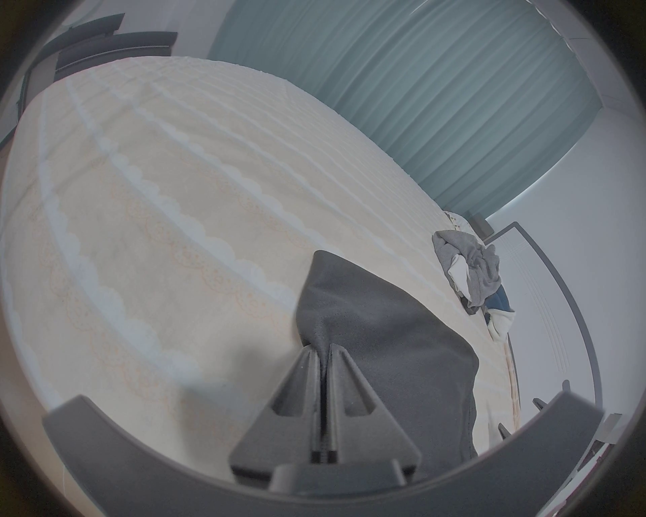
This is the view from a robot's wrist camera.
Operator: Could you estimate how far point <256, 132> is from the camera? Reply in plain English.
Robot: In camera coordinates, point <256, 132> has a depth of 23.1 centimetres.
Operator: From where this photo was taken, how far away is point <255, 209>? Reply in plain English.
Robot: Point <255, 209> has a depth from the camera of 15.5 centimetres.
Operator: What's the depth of point <355, 230> in this frame? Reply in plain English.
Robot: The distance between the lens and point <355, 230> is 23.1 centimetres.
Operator: Depth reading at point <218, 294>? Reply in plain English.
Robot: The camera is separated from point <218, 294> by 10.2 centimetres.
Operator: Give me the depth of point <464, 196>. Reply in plain English.
Robot: The z-distance from the camera to point <464, 196> is 124.4 centimetres.
Operator: Looking at this photo, is point <286, 185> or point <413, 275> farther from where the picture was taken? Reply in plain English.
Robot: Between point <286, 185> and point <413, 275>, the object deeper in the scene is point <413, 275>.
